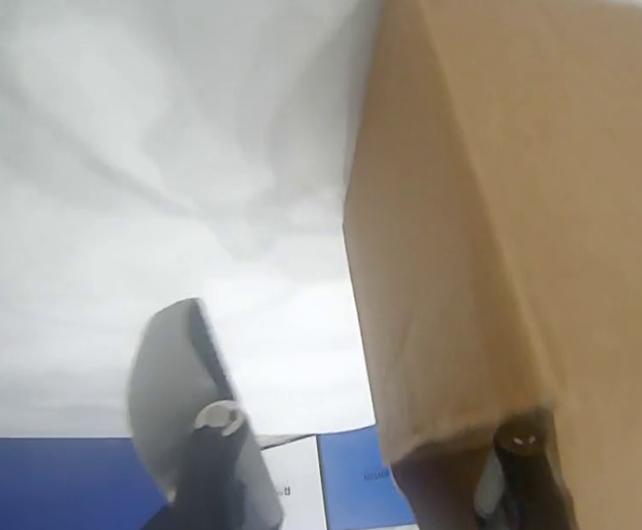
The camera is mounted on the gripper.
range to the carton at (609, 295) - 5.5 centimeters
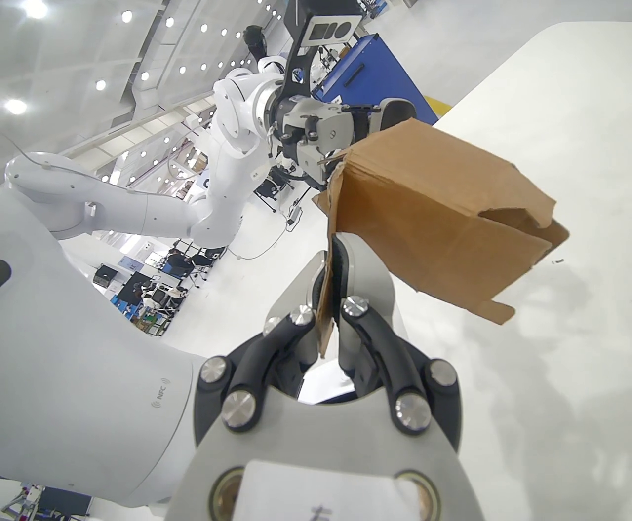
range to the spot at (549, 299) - 24.8 centimeters
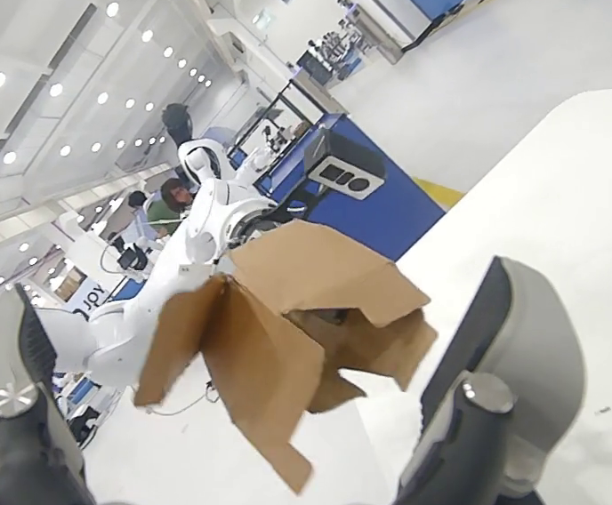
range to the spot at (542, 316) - 9.1 centimeters
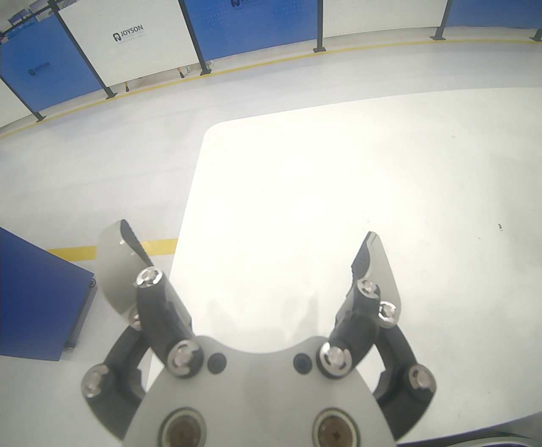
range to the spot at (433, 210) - 29.4 centimeters
